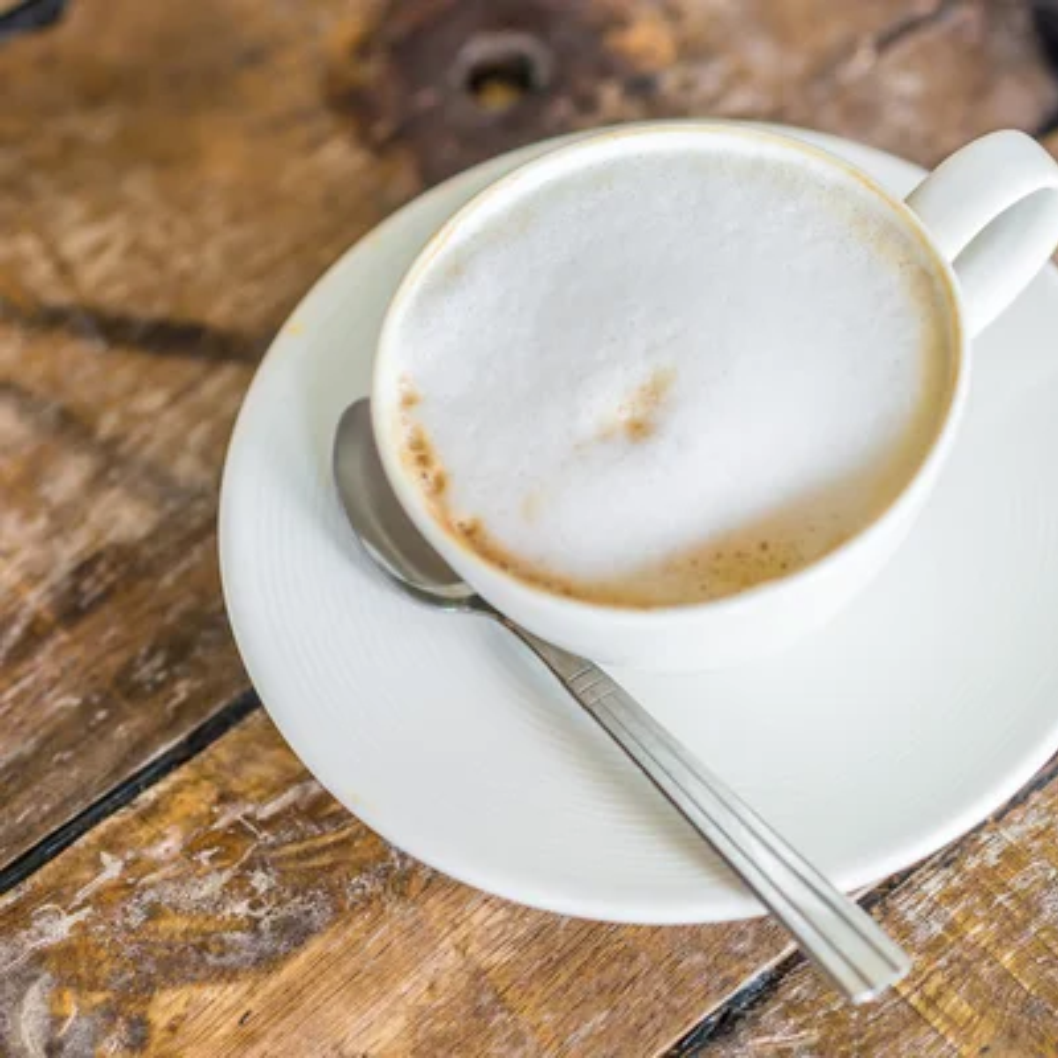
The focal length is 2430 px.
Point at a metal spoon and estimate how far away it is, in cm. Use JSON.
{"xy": [633, 733], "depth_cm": 36.8}
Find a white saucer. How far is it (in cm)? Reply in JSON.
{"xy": [776, 726], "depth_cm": 37.5}
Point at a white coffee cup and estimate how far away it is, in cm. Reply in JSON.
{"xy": [985, 271], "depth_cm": 38.1}
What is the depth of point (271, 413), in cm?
39.9
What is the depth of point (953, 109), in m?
0.463
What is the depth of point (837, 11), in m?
0.475
